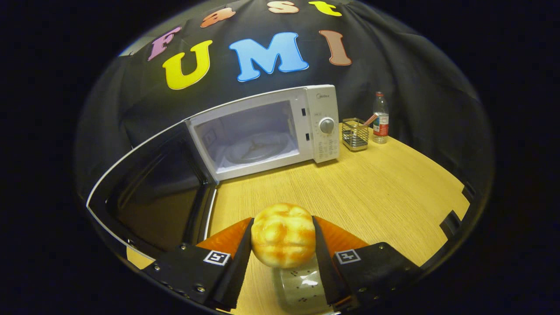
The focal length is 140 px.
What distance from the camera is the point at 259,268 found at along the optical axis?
17.3cm

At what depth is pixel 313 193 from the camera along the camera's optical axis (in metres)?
0.31

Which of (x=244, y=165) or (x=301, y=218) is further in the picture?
(x=244, y=165)

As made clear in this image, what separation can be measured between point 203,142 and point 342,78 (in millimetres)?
709

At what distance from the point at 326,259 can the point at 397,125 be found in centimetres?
90.6

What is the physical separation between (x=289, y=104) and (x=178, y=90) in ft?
2.10

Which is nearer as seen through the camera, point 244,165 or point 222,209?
point 222,209

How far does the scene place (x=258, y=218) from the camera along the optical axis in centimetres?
12.5

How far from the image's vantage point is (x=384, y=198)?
251 millimetres

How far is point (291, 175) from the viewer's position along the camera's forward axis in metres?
0.38

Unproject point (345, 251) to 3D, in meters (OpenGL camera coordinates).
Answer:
(0.038, -0.062, -0.065)

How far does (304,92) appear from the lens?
0.29 m

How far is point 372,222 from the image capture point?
8.36 inches

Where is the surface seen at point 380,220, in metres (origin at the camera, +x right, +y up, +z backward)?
(0.188, -0.127, -0.210)

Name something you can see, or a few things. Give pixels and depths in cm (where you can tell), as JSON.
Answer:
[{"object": "white microwave", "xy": [266, 131]}, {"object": "round golden bread bun", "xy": [282, 235], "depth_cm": 10.0}]

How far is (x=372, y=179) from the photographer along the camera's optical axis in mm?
311

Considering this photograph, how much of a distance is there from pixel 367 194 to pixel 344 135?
0.961 feet

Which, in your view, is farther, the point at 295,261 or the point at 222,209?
the point at 222,209
